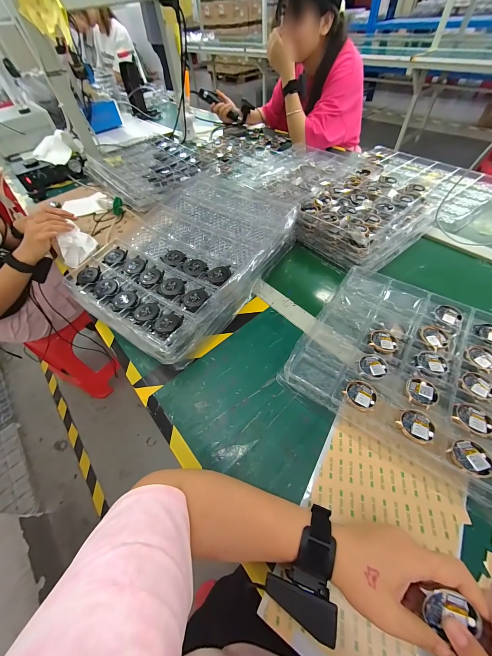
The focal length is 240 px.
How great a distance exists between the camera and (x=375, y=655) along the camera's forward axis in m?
0.239

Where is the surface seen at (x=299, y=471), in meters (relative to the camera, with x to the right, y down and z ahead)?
(0.074, 0.198, 0.334)

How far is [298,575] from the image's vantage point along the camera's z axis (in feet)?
0.816

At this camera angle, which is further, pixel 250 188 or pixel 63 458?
pixel 63 458

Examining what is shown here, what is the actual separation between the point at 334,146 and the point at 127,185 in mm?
808

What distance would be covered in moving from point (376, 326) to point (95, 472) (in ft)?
4.047

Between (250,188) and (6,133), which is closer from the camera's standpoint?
(250,188)

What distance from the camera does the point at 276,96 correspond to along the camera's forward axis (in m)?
1.119

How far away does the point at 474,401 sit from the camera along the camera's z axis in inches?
13.71

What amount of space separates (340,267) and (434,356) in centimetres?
27.0

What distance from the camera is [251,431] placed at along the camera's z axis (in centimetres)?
37.0

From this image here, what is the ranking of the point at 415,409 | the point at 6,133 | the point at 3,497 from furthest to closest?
the point at 6,133, the point at 3,497, the point at 415,409

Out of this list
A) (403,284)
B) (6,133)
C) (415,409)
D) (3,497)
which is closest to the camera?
(415,409)

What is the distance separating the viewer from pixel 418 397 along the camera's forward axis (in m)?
0.354

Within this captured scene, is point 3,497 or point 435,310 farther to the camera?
point 3,497

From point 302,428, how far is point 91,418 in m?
1.165

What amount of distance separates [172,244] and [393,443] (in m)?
0.546

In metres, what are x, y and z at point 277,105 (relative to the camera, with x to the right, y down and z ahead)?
(0.148, -1.045, 1.144)

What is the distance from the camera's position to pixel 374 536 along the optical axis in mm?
250

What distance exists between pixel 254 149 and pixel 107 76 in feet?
3.856

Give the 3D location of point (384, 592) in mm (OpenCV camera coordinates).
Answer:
(123, 235, 216)

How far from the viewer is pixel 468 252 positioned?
568 millimetres

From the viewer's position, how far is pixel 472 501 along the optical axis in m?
0.299
